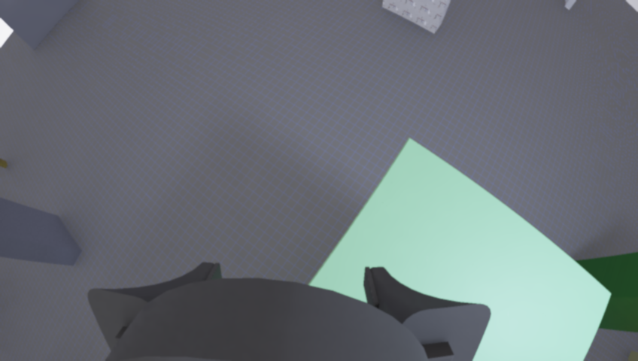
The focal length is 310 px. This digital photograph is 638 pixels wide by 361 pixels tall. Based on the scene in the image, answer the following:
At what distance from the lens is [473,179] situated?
1.379 metres

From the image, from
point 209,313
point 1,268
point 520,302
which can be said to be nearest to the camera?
point 209,313

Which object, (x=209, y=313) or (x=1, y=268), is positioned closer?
(x=209, y=313)

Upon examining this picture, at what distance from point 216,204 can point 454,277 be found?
1189 millimetres

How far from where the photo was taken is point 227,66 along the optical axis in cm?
160.3

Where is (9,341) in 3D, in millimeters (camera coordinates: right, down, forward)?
(-2171, 1127, 1141)

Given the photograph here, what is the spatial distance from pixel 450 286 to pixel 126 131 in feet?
5.798

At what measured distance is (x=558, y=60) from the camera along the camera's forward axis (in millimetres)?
1594

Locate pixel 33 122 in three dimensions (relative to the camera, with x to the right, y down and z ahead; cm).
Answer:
(-217.3, -43.8, 159.5)

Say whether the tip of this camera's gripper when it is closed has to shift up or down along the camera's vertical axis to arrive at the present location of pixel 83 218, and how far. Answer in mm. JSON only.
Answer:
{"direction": "down", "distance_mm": 179}

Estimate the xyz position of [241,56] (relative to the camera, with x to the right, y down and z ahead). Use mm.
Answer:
(-444, -706, 1619)

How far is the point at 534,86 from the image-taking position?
152.8 centimetres

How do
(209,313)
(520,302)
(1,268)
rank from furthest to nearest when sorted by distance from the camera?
(1,268) > (520,302) > (209,313)

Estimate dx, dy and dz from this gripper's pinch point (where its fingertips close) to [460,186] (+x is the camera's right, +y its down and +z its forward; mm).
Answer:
(233, -27, 334)

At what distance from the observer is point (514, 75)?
61.04 inches

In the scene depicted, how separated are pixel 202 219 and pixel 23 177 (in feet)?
5.165

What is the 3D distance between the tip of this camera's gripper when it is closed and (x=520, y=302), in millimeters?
461

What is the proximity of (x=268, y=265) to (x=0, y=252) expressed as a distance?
4.167 feet

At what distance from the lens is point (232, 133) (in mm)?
1482

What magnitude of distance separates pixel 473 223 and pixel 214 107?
1427 millimetres

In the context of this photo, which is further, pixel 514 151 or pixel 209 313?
pixel 514 151

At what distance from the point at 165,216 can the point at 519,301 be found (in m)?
1.455

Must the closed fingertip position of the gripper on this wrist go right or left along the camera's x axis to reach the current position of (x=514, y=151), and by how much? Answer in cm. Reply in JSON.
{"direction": "right", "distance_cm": 105.6}

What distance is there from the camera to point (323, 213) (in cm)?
135.8

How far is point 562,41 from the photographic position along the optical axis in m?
1.649

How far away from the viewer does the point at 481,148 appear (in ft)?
4.666
